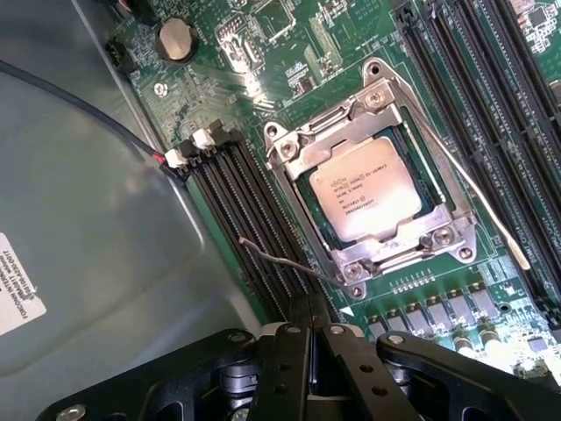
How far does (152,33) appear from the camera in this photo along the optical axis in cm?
18.6

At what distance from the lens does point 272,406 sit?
0.235 feet

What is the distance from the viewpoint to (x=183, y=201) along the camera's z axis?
0.650 ft

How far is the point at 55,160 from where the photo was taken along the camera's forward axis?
14.0cm

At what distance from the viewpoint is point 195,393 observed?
0.091 m

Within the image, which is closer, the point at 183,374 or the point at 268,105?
the point at 183,374

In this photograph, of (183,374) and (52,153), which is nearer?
(183,374)

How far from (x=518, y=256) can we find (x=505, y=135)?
0.172 ft

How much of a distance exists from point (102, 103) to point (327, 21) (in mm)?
119

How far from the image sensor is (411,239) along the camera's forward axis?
15.9 cm

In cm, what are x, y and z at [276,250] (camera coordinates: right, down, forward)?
(-0.2, 1.9, 18.7)

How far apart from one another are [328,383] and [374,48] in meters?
0.137

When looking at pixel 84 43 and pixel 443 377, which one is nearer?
pixel 443 377

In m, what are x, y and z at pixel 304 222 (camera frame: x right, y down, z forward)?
(0.013, 0.004, 0.182)

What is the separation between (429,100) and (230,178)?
0.105 meters

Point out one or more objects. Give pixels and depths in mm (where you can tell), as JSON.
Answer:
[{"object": "cpu", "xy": [377, 188], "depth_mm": 159}, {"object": "metal-framed socket", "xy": [294, 149], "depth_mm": 168}, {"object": "thin wire lever", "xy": [280, 261]}]

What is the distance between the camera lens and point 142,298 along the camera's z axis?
0.487ft

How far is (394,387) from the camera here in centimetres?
7.8
